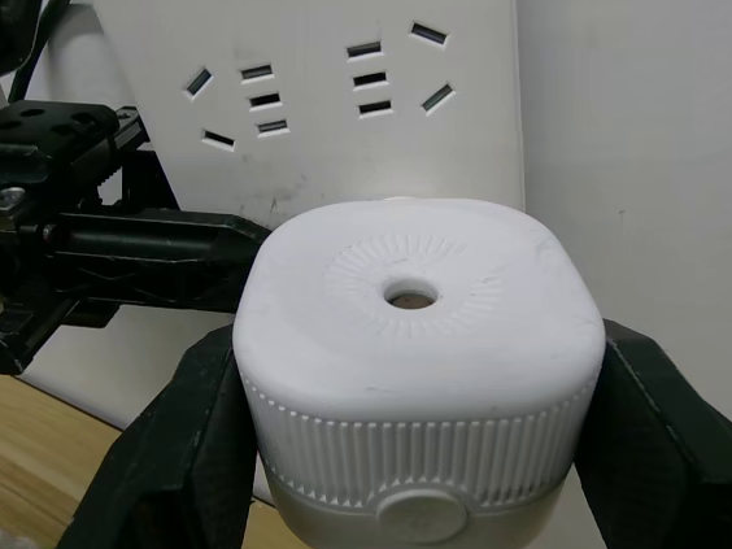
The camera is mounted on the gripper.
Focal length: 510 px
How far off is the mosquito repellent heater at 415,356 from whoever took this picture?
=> 6.9 centimeters
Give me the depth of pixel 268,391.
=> 6.8 centimeters
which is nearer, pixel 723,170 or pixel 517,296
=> pixel 517,296
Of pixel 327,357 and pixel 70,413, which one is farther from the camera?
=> pixel 70,413
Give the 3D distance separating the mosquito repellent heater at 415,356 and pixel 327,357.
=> 1.2 centimeters
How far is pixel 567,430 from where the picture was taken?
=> 7.1 centimeters
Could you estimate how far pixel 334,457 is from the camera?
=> 6.9 centimeters
